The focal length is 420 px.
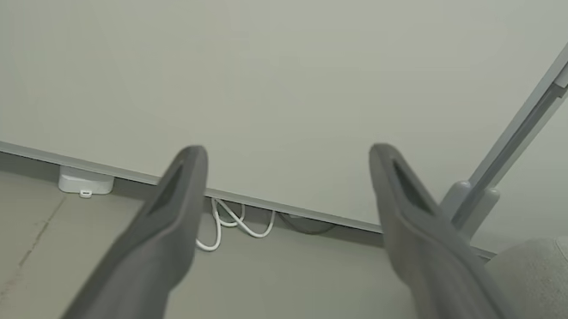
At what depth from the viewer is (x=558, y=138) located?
80.9cm

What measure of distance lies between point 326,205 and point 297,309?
20.7 cm

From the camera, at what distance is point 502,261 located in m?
0.64

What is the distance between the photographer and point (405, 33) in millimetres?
657

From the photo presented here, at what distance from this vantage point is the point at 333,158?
790 mm

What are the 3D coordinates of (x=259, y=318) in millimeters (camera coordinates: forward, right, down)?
(718, -38, 263)

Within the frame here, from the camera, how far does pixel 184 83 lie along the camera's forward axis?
68.1cm

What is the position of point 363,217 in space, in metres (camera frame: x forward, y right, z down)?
(0.885, 0.169, 0.120)

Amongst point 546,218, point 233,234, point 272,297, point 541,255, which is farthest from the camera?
point 546,218

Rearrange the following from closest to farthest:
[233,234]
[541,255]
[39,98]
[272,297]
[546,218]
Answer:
[541,255]
[39,98]
[272,297]
[233,234]
[546,218]

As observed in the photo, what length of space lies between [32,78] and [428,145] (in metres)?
0.69

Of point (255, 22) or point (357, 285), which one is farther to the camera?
point (357, 285)

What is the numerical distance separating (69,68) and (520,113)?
790 mm

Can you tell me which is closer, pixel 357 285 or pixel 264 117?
pixel 264 117

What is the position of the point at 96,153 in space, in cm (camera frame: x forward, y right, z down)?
(74.6, -32.5, -1.2)

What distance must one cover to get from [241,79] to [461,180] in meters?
0.50

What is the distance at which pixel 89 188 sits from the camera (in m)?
0.79

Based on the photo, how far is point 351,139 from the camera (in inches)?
30.28

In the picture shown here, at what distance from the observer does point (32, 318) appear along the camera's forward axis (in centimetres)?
59.4

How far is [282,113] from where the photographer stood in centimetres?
72.6

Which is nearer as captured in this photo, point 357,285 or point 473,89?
point 473,89

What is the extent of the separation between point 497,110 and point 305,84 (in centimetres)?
36.8

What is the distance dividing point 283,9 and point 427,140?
1.219ft
